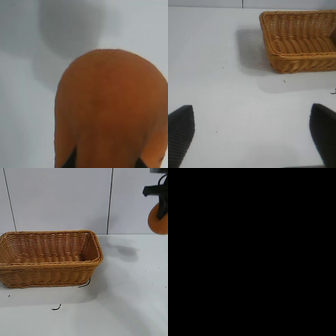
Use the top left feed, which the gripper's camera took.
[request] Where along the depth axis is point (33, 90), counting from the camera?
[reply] about 34.9 centimeters
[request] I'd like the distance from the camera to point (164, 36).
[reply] about 33.8 centimeters
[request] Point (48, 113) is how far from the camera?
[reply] about 34.5 centimeters
